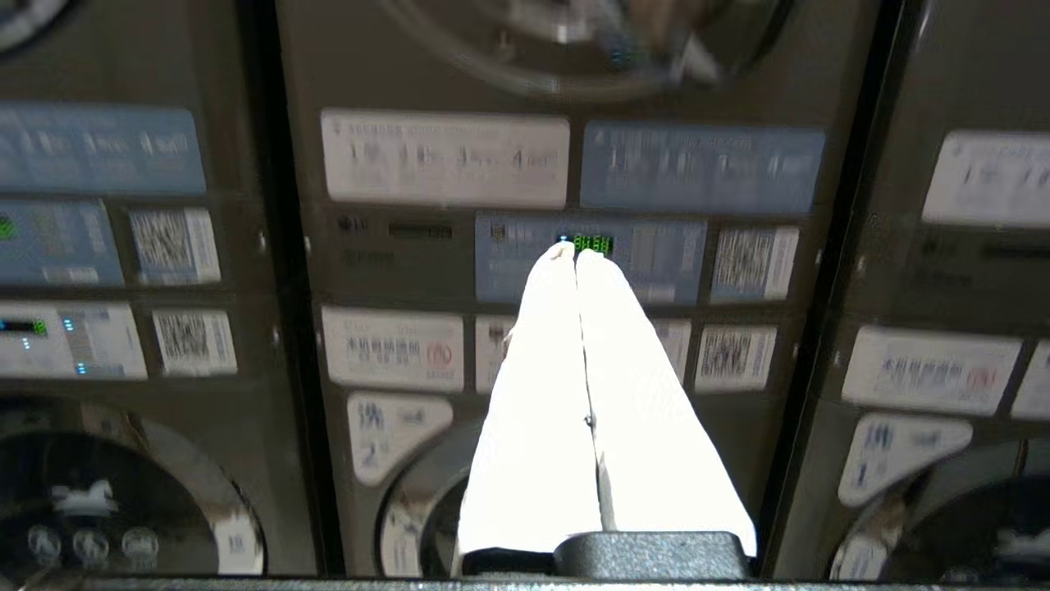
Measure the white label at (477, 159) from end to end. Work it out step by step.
Real size ≈ 28.0 cm
Edges: (324, 154), (568, 163)
Apparent size = sqrt((568 - 324)^2 + (163 - 154)^2) = 244 px
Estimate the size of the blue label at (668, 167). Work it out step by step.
Real size ≈ 28.0 cm
Edges: (582, 164), (817, 173)
Apparent size = sqrt((817 - 582)^2 + (173 - 164)^2) = 235 px
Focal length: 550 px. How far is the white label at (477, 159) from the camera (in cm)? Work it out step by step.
Distance from the camera = focal length * real size / apparent size = 550 * 28.0 / 244 = 63.1 cm
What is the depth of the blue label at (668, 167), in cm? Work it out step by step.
Distance from the camera = focal length * real size / apparent size = 550 * 28.0 / 235 = 65.5 cm
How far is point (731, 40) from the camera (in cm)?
58.2
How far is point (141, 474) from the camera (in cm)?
81.3
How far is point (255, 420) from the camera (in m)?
0.778
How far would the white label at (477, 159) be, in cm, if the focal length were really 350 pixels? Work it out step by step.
Distance from the camera = focal length * real size / apparent size = 350 * 28.0 / 244 = 40.2 cm
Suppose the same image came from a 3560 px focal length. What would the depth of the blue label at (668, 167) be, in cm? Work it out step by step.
Distance from the camera = focal length * real size / apparent size = 3560 * 28.0 / 235 = 424.2 cm
